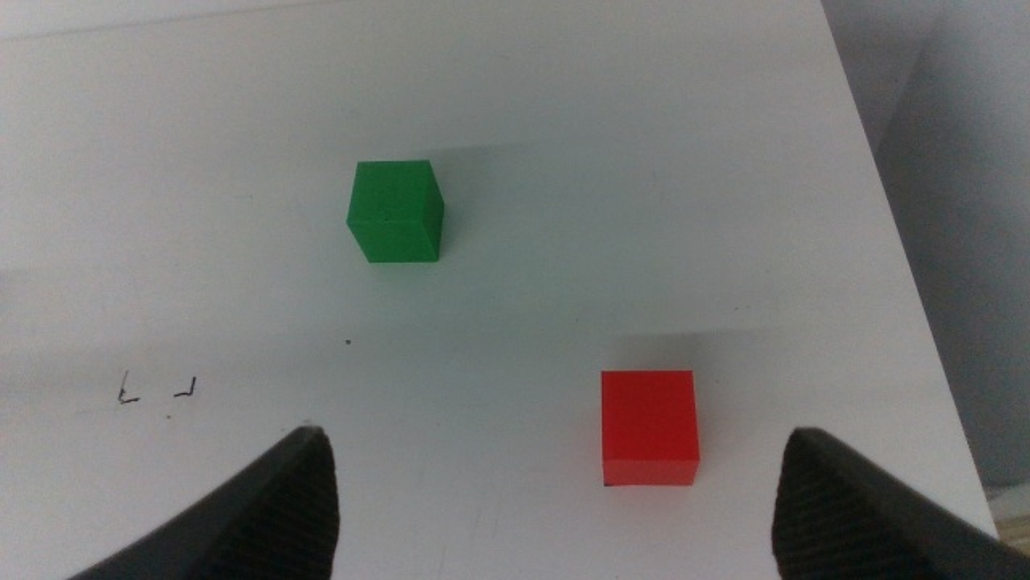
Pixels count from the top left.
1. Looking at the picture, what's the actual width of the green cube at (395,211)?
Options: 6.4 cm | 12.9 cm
6.4 cm
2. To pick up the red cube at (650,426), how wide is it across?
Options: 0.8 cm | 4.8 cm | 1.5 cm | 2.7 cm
4.8 cm
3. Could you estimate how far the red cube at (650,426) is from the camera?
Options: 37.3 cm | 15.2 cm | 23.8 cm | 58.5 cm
37.3 cm
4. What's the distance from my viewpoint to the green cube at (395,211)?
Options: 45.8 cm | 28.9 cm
45.8 cm
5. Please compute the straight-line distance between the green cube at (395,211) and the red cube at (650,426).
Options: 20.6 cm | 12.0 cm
20.6 cm
